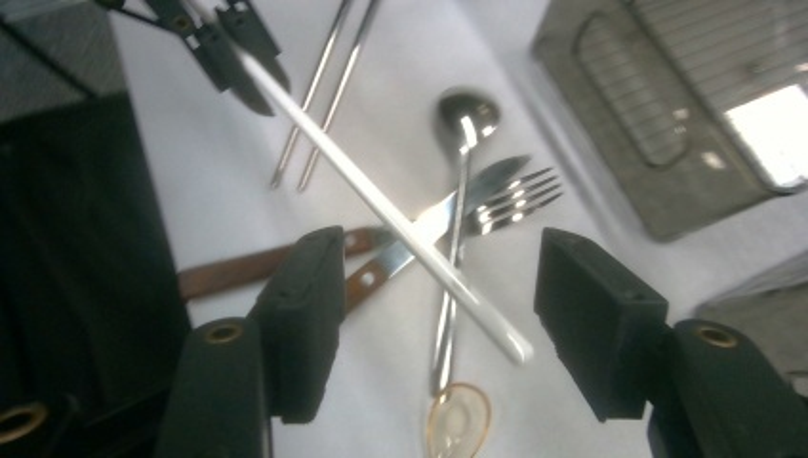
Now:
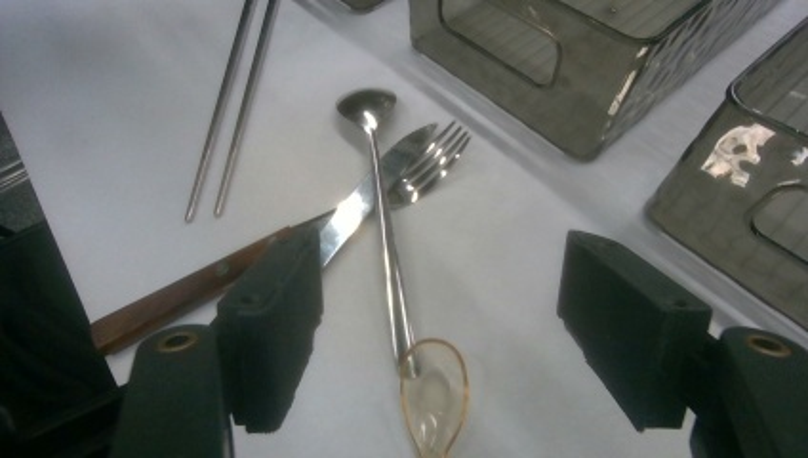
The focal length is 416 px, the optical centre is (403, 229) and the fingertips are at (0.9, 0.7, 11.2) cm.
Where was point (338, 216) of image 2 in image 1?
[416, 226]
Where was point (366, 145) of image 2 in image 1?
[457, 158]
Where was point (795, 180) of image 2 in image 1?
out of view
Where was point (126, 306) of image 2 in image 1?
[211, 263]
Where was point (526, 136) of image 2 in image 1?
[614, 195]
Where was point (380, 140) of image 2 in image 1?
[472, 159]
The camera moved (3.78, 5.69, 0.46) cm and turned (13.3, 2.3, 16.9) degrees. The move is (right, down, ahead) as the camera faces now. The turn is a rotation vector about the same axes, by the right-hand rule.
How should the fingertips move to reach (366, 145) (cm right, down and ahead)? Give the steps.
In image 1: (457, 158)
Lens distortion: small
Corrected for the turn = (457, 158) rotated by (-13.3, -2.3, -16.9) degrees = (431, 244)
Shift in y = 244 - 145 = 99 px
Pixels from centre = 244 - 229 = 15 px
Depth = (focal length · move down - pixels from centre · move ahead) / shift = (416 · 5.69 - 15 · 0.46) / 99 = (2367.04 - 6.9) / 99 = 2360.14 / 99 = 23.8 cm
Right of the camera = (x - centre x) · depth / focal length = (366 - 403) · 23.8 / 416 = -2.1 cm
Down from the camera = (y - centre y) · depth / focal length = (145 - 229) · 23.8 / 416 = -4.8 cm
From the fingertips = (right, down, depth) - fingertips = (-2.1, -4.8, 23.8) - (0.9, 0.7, 11.2) = (-3.0, -5.5, 12.6) cm
Between the fingers? no
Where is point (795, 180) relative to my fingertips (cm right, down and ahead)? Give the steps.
In image 1: out of view, so can't triangulate
Depth ≈ 14.4 cm
Right of the camera = (x - centre x) · depth / focal length = (795 - 403) · 14.4 / 416 = 13.6 cm
Down from the camera = (y - centre y) · depth / focal length = (180 - 229) · 14.4 / 416 = -1.7 cm
From the fingertips = (right, down, depth) - fingertips = (13.6, -1.7, 14.4) - (0.9, 0.7, 11.2) = (12.7, -2.4, 3.2) cm
Between the fingers? no
